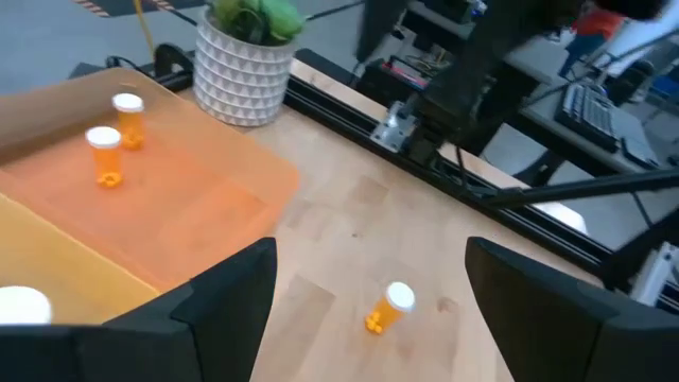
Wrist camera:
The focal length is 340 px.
From the lens, the green plant at (278,19) is about 441 millimetres away.
The distance between the camera and the point at (136,186) comes out to 368 millimetres.
Looking through the camera, the point at (653,285) is about 475 millimetres away.
Of the point at (566,170) and the point at (129,305), the camera is closer to the point at (129,305).
Measured from the camera, the farther of the point at (557,139) and the point at (205,83) is the point at (557,139).
